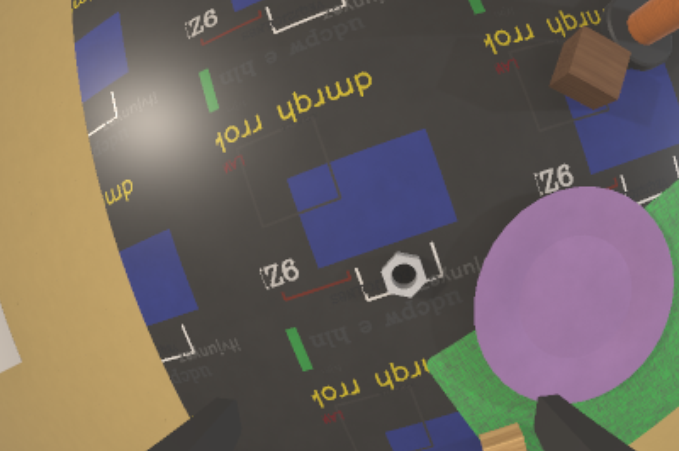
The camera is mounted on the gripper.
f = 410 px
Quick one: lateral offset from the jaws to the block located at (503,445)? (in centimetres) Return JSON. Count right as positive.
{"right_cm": 13}

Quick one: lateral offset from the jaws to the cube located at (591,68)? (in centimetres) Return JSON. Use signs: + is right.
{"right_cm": 19}

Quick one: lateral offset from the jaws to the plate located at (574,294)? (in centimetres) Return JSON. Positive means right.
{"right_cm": 20}

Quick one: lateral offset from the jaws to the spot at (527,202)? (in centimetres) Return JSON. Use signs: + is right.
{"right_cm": 14}

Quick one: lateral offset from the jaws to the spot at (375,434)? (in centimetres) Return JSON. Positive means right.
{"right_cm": -1}

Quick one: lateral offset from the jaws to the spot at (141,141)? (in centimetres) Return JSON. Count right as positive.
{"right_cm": -28}

